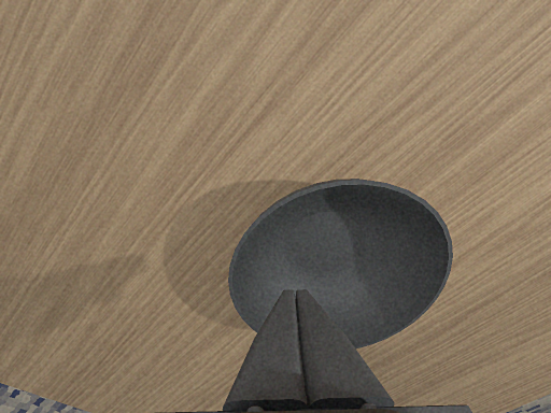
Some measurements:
1. Is the distance from the camera to the bowl at x=345, y=257 smaller than the distance from the camera to the spot at pixel x=423, y=51? (Y/N)
N
2. Of the two, the spot at pixel x=177, y=147 and the spot at pixel x=518, y=343, which one is farther back? Reply in plain English.
The farther one is the spot at pixel x=518, y=343.
3. Give me the depth of the spot at pixel x=298, y=26. Measure in m. Reply in plain English.
Roughly 0.167 m from the viewpoint.
4. Camera-wise, the spot at pixel x=379, y=31 or the spot at pixel x=241, y=297, which is closer? Reply in plain English.
the spot at pixel x=379, y=31
5. How much distance separates the camera from the spot at pixel x=413, y=98? Measure in m. Reply in plain English.
Maybe 0.190 m.
